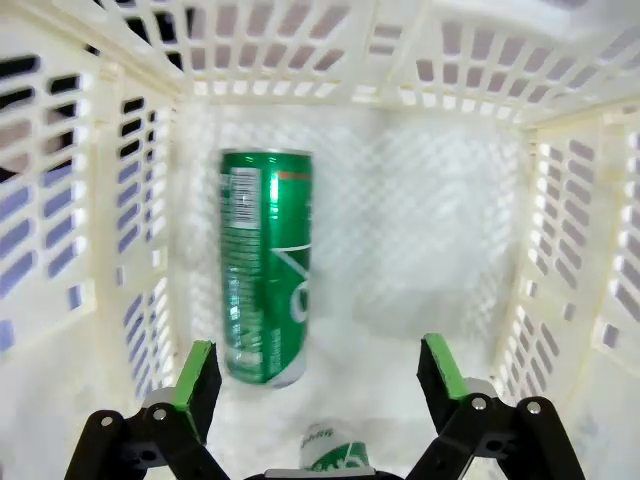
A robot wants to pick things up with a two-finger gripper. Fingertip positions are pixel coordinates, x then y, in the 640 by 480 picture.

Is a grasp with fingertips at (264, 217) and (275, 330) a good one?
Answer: No

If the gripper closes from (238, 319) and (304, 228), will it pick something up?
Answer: No

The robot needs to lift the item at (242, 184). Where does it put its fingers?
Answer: [[212, 265], [329, 270]]

